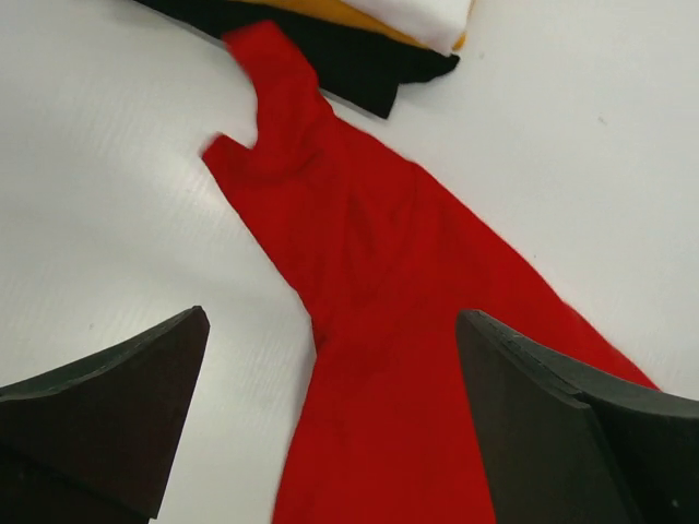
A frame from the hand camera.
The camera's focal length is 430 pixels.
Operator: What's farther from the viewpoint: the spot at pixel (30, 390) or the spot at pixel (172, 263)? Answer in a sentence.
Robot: Comparing the spot at pixel (30, 390) with the spot at pixel (172, 263), the object at greater depth is the spot at pixel (172, 263).
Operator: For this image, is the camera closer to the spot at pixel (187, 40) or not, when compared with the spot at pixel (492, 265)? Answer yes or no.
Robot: Yes
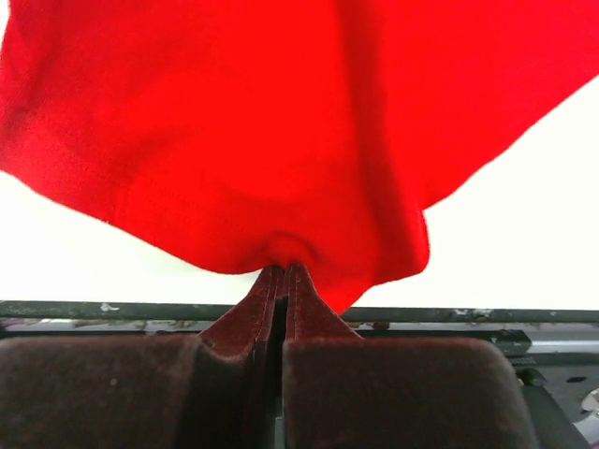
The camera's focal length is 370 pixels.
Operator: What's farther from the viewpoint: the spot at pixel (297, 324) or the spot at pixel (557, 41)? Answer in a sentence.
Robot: Comparing the spot at pixel (297, 324) with the spot at pixel (557, 41), the object at greater depth is the spot at pixel (557, 41).
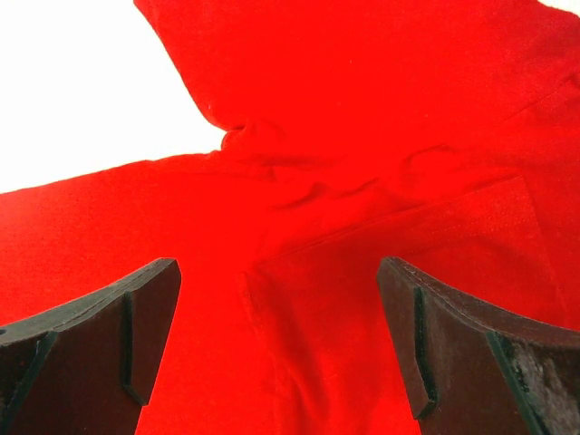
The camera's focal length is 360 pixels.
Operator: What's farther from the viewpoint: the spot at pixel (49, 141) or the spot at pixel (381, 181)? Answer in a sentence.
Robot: Comparing the spot at pixel (49, 141) with the spot at pixel (381, 181), the object at greater depth is the spot at pixel (49, 141).
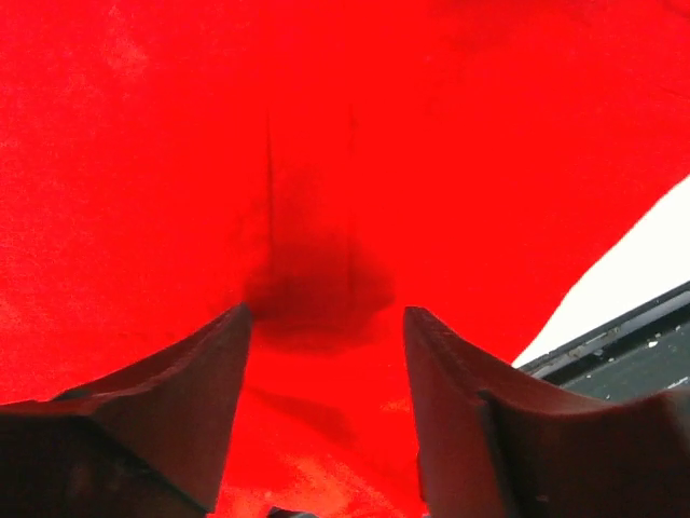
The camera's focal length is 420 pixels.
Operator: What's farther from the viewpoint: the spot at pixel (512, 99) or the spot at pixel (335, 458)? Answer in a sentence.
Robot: Comparing the spot at pixel (512, 99) with the spot at pixel (335, 458), the object at greater depth is the spot at pixel (335, 458).
